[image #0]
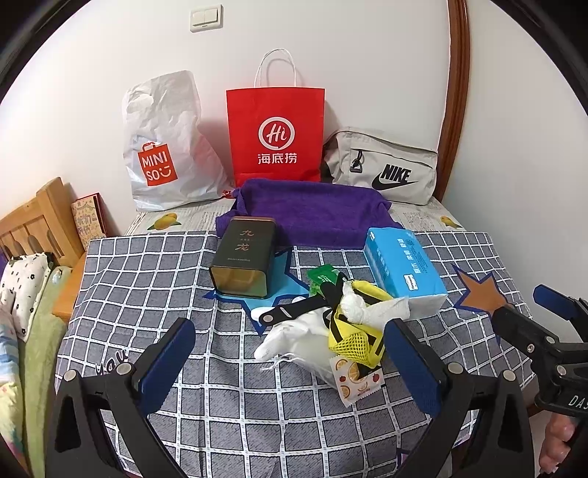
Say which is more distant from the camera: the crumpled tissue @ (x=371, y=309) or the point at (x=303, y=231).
point at (x=303, y=231)
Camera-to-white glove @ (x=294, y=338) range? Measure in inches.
8.8
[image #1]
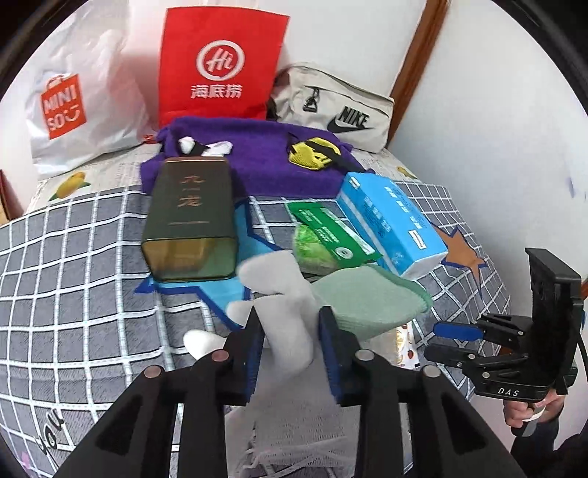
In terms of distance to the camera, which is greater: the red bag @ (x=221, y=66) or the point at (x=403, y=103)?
point at (x=403, y=103)
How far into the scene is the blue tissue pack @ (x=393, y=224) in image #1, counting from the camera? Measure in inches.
9.4
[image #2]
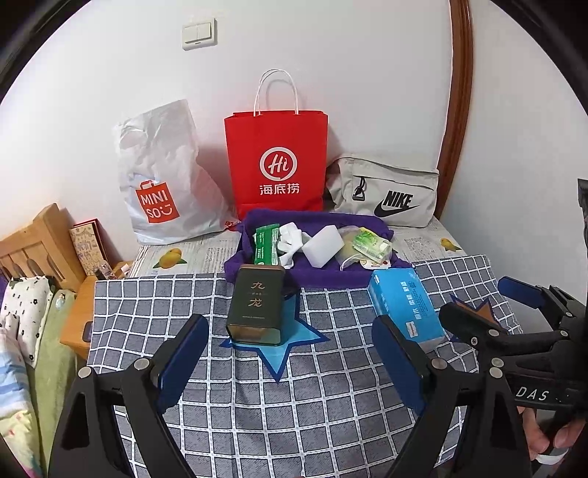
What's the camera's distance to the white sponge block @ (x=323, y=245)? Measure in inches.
17.7
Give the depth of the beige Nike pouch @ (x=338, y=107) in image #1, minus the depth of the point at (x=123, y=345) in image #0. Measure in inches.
7.3
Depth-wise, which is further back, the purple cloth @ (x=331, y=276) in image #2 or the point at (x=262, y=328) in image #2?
purple cloth @ (x=331, y=276) in image #2
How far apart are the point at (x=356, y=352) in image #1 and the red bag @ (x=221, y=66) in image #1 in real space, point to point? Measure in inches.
18.0
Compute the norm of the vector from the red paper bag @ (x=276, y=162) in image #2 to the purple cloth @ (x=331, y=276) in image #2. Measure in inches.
11.1
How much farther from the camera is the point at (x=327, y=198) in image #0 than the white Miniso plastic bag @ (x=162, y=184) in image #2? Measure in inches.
6.1
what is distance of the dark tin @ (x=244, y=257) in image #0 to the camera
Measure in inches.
11.7
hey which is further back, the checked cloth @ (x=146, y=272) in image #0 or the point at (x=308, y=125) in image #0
point at (x=308, y=125) in image #0
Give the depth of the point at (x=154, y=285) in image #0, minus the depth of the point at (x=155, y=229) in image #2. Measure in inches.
-5.3
